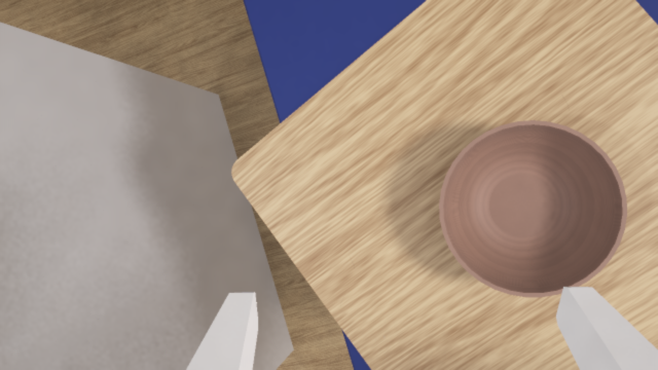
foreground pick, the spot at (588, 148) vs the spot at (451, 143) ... the spot at (588, 148)
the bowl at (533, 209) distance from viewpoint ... 0.419 m
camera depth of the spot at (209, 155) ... 1.113 m
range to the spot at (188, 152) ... 1.028 m
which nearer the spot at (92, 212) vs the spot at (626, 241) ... the spot at (626, 241)
